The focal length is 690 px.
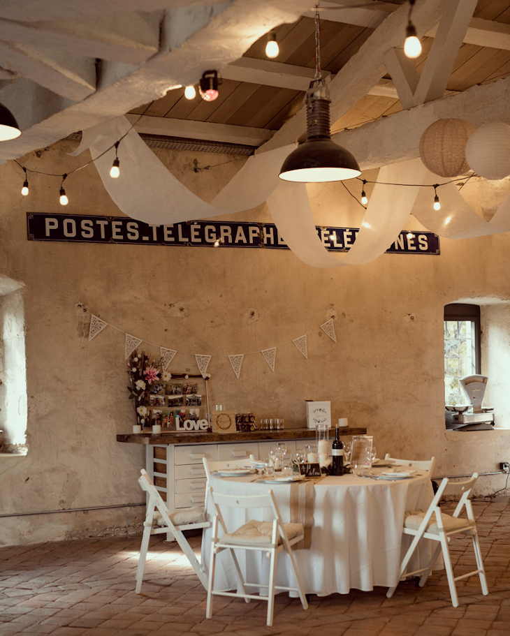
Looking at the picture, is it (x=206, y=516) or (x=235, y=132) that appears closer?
(x=206, y=516)

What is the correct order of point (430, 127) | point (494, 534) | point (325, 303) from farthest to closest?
1. point (325, 303)
2. point (494, 534)
3. point (430, 127)

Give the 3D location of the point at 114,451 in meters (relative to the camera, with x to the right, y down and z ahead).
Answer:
(-1.34, 1.27, 6.57)

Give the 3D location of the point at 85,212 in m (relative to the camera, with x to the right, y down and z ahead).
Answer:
(-1.64, -1.02, 6.66)

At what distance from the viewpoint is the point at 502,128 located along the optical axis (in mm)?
3973

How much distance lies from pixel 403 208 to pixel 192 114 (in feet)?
7.63

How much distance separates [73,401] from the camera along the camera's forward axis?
646 cm

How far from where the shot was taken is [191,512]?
4844 mm

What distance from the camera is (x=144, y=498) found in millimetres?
6656

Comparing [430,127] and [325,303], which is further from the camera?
[325,303]

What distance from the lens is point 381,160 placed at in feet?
18.4

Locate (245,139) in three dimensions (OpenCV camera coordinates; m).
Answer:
(-0.10, -1.84, 7.10)

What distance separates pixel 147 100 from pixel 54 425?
383 centimetres

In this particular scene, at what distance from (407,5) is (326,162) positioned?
237 centimetres

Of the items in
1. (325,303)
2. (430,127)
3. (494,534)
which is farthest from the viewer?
(325,303)

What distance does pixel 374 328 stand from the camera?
768cm

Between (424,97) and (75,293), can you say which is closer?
(424,97)

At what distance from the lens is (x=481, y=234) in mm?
5863

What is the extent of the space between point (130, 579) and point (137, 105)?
333 centimetres

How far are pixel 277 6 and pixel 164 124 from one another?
4335 mm

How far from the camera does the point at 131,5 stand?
2469 mm

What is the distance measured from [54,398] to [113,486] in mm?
1016

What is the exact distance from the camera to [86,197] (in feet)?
21.9
